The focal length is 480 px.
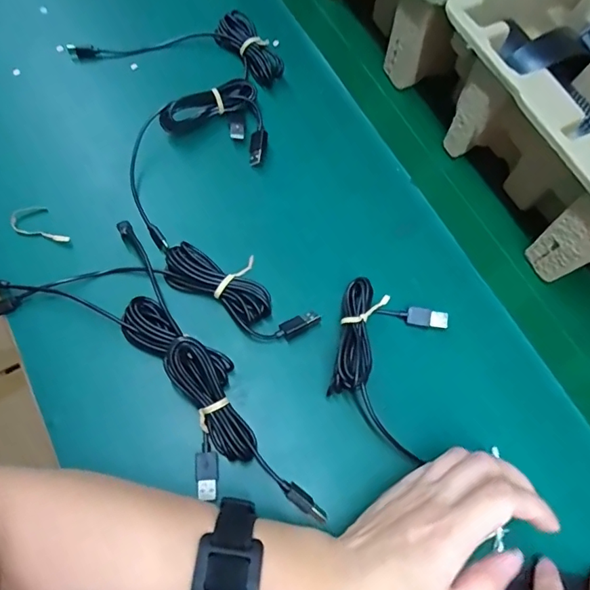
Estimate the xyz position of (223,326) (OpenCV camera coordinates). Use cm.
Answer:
(-5.5, 2.4, 36.6)

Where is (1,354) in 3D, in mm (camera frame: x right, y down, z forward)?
(-511, 104, 817)

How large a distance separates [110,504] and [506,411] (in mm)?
280

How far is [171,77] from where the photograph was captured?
0.46 meters

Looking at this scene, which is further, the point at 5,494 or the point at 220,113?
the point at 220,113

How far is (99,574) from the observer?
0.810 ft

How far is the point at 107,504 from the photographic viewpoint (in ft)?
0.88

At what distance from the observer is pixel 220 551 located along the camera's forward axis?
256 millimetres

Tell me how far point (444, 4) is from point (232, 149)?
0.666 ft

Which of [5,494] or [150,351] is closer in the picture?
[5,494]

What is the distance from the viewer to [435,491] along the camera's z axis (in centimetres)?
28.0

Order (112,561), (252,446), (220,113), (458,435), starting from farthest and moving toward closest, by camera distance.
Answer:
(220,113)
(458,435)
(252,446)
(112,561)

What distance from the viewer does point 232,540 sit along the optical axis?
0.26m

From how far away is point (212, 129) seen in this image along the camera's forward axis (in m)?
0.43

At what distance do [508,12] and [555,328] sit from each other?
280 millimetres

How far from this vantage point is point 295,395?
0.36 m

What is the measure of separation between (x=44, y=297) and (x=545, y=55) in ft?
1.41

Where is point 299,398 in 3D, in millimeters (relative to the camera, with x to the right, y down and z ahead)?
(3, 76, 357)

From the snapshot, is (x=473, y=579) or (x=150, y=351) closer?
(x=473, y=579)

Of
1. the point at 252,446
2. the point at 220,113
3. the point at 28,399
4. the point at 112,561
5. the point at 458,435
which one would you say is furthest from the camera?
the point at 28,399

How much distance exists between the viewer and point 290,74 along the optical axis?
0.46m

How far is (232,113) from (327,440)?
29.3 centimetres

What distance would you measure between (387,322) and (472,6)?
0.25 metres
